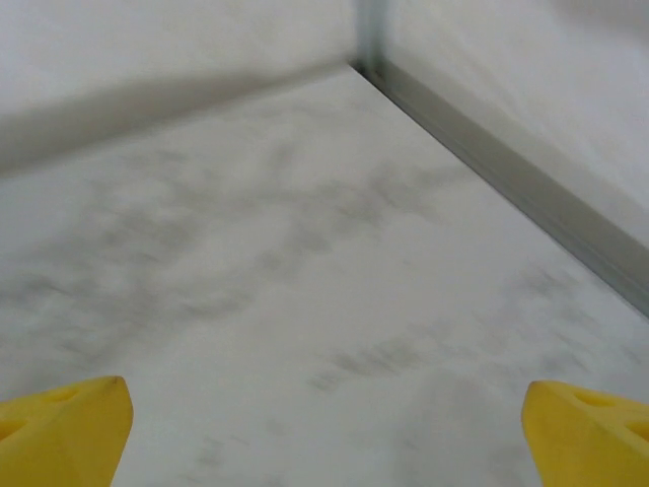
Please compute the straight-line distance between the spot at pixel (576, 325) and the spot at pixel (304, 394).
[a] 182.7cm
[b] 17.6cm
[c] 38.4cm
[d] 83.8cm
[b]

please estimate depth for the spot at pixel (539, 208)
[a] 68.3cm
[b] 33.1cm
[b]

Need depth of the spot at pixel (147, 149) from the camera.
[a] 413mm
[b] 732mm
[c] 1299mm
[a]

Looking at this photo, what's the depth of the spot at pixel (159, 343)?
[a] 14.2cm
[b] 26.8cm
[b]

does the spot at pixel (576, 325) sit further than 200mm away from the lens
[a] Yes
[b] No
[a]

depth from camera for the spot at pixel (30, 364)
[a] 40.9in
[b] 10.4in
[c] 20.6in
[b]

